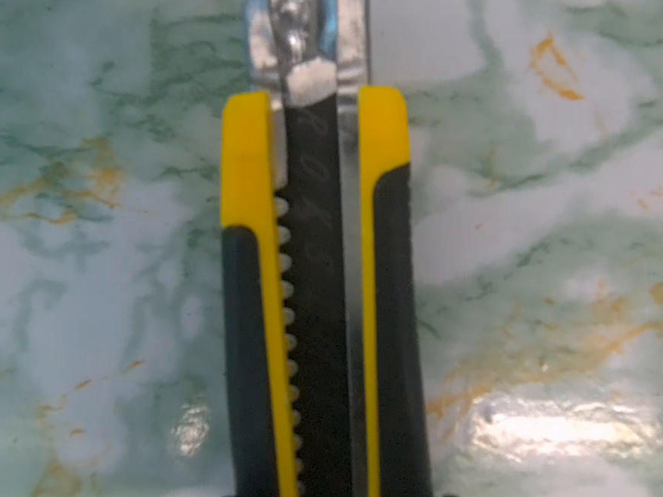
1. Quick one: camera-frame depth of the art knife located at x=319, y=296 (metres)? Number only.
0.09
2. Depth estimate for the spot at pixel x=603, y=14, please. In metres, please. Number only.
0.09
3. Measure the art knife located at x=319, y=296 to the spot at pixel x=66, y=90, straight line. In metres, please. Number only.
0.06
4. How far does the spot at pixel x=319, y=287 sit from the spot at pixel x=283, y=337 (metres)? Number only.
0.01
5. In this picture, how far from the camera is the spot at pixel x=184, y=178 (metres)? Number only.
0.09
